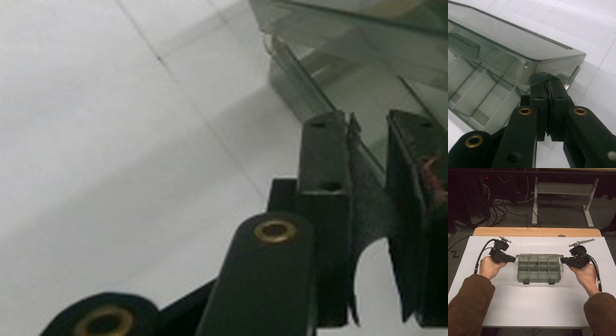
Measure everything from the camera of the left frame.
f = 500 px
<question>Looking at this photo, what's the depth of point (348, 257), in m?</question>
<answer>around 0.077m</answer>
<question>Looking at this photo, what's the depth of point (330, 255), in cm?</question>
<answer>around 7.6cm</answer>
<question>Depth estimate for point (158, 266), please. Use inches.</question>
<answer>around 7.1in</answer>
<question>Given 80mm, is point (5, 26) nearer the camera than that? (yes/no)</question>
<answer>no</answer>
